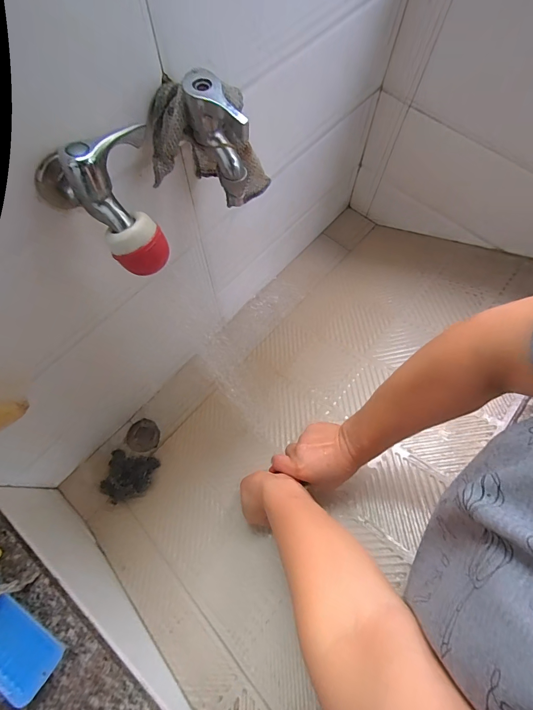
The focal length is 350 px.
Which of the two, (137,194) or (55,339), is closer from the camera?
(137,194)

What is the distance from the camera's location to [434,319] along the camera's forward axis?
63.5cm

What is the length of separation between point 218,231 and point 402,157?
45.2 centimetres

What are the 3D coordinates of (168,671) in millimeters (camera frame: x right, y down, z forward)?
(-124, 404, 440)

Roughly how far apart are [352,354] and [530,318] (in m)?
0.378

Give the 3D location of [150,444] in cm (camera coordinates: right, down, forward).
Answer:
(-21.9, 17.0, 65.6)

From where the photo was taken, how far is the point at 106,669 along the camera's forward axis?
37.6 cm

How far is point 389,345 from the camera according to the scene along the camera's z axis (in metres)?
0.630

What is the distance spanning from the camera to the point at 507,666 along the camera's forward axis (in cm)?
14.7

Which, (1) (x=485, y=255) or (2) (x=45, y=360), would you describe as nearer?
(2) (x=45, y=360)

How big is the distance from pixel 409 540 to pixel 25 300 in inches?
21.41

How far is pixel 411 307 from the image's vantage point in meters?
0.668

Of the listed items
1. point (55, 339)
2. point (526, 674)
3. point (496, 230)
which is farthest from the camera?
point (496, 230)

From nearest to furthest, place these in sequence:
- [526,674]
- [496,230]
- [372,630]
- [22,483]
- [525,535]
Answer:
[526,674] → [525,535] → [372,630] → [22,483] → [496,230]

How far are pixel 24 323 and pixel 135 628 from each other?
42.8cm

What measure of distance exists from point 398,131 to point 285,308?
0.400m

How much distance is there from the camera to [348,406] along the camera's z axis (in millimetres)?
589

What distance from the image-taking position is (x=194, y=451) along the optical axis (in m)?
0.627

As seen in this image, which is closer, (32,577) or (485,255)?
(32,577)

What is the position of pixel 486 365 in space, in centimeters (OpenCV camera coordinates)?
(18.2, 0.8, 28.6)

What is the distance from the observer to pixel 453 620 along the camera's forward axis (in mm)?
194

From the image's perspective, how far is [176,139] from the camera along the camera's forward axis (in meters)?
0.289

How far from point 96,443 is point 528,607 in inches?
25.22
